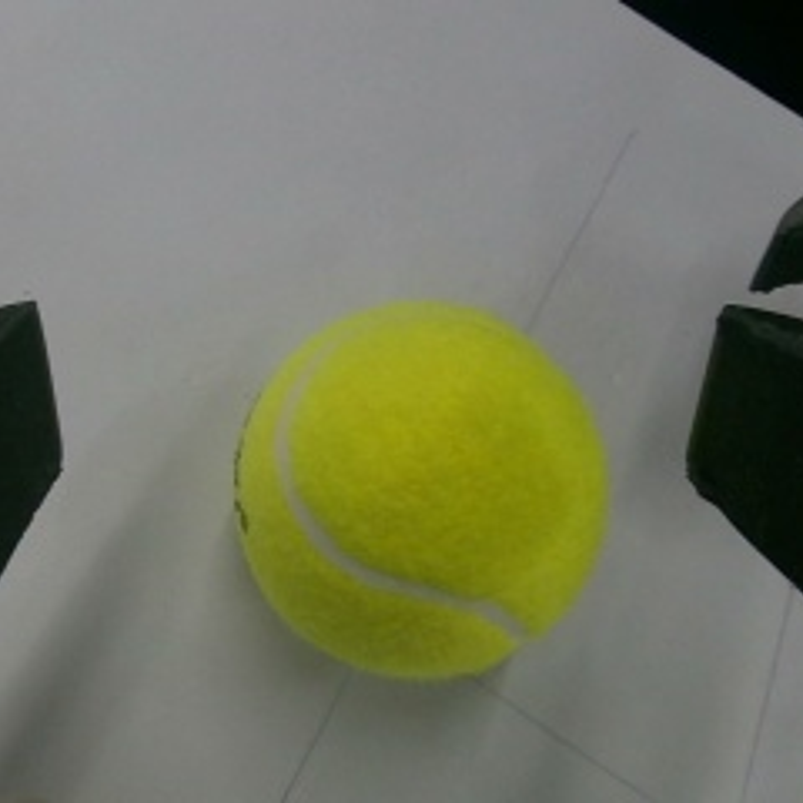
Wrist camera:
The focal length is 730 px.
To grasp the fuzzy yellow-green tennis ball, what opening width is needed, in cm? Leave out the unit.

5.9

